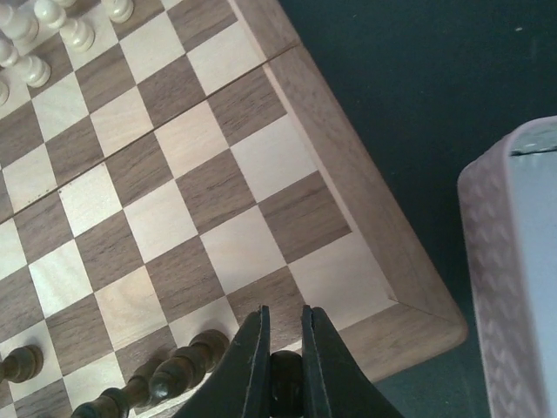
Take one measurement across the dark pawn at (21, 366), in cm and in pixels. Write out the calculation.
Physical size ≈ 1.5 cm
Edge pixels: (21, 347), (21, 381)
Size in the image = 381 − 347 = 34 px
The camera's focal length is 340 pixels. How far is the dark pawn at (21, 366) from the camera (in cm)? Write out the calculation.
Depth = focal length × physical size / size in the image = 340 × 1.5 / 34 = 15.0 cm
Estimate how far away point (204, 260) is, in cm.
15.3
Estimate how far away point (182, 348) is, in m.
0.127
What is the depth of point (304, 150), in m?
0.149
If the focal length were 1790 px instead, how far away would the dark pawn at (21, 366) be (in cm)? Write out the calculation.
Depth = focal length × physical size / size in the image = 1790 × 1.5 / 34 = 79.0 cm
